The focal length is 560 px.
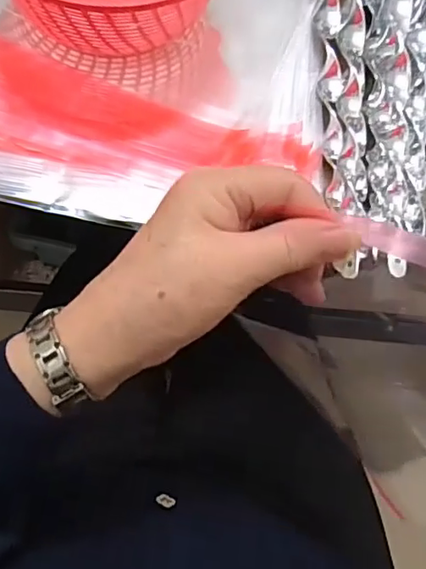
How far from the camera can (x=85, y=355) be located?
0.23 metres

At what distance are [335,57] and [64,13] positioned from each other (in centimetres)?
19.3

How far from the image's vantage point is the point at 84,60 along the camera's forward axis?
0.39m

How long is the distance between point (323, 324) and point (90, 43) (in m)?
0.33

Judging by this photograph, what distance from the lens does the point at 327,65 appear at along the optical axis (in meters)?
0.40

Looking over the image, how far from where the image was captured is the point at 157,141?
368 mm

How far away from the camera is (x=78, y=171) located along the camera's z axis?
0.36 metres

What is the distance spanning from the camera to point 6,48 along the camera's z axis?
1.233 feet

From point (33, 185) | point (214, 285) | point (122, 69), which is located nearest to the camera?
point (214, 285)

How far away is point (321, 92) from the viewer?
39.4 centimetres

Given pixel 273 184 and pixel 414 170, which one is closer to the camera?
pixel 273 184

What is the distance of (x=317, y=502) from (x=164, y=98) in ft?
1.00

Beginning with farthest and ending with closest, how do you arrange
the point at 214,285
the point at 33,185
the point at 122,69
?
the point at 122,69 > the point at 33,185 > the point at 214,285

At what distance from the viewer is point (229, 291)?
9.17 inches

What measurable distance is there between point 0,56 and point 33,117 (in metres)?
0.06

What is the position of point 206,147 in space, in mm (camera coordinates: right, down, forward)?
(-5, -91, 365)

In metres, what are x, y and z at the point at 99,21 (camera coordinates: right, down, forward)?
(-0.070, -0.162, 0.331)

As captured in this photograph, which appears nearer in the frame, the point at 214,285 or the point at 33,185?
the point at 214,285

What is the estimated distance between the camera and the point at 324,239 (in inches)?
9.70

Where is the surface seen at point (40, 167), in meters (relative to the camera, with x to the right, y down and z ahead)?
(-0.112, -0.076, 0.354)

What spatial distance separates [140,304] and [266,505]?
0.727ft

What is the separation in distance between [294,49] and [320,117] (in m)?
0.07

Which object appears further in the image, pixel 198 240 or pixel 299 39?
pixel 299 39
